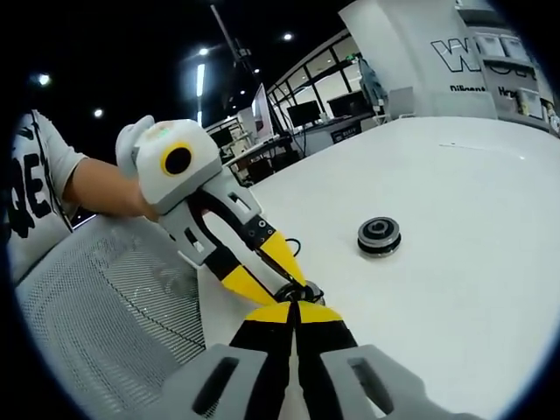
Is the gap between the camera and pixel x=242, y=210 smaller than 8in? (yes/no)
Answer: Yes.
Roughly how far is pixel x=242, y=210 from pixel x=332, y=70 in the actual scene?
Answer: About 160.6in.
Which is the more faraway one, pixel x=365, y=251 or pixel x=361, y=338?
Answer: Pixel x=365, y=251.
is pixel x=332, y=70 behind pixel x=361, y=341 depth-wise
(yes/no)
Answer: Yes.
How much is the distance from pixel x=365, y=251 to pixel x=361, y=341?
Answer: About 3.3in.
